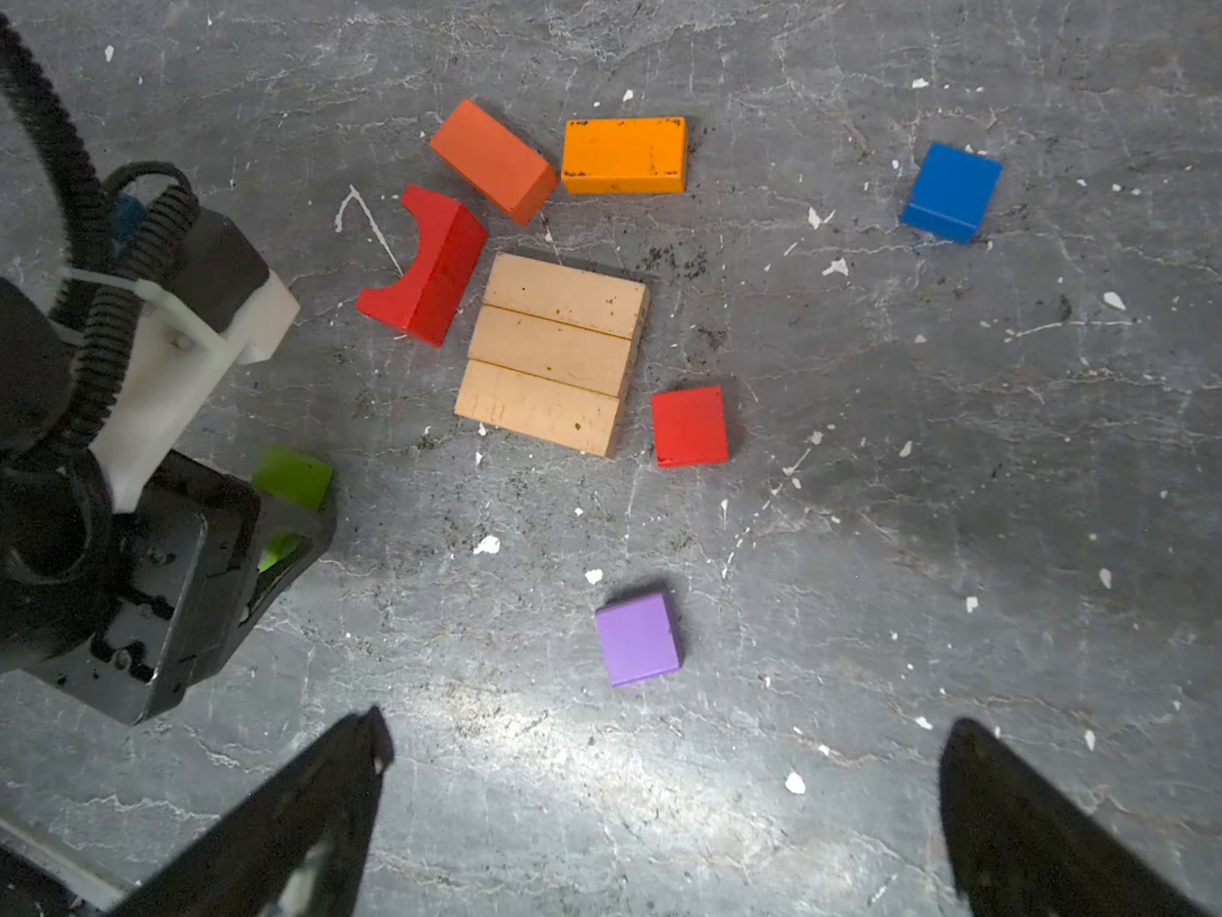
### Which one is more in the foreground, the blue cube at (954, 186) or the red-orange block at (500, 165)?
The blue cube

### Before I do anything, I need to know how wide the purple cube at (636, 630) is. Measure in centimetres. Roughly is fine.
Approx. 3 cm

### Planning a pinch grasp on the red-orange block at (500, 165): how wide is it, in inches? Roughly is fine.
Approx. 1 in

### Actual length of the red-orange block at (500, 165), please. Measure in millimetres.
Approx. 63 mm

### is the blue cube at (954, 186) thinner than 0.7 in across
No

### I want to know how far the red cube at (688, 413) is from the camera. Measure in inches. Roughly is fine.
Approx. 10 in

